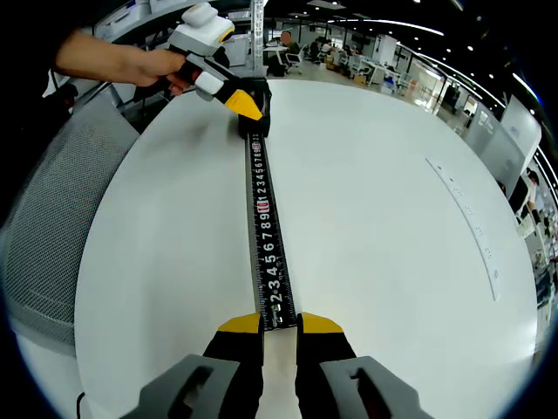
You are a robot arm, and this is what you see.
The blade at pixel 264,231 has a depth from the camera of 0.153 meters.
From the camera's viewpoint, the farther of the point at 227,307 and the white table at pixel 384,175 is the white table at pixel 384,175.
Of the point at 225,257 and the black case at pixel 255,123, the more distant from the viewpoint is the black case at pixel 255,123.
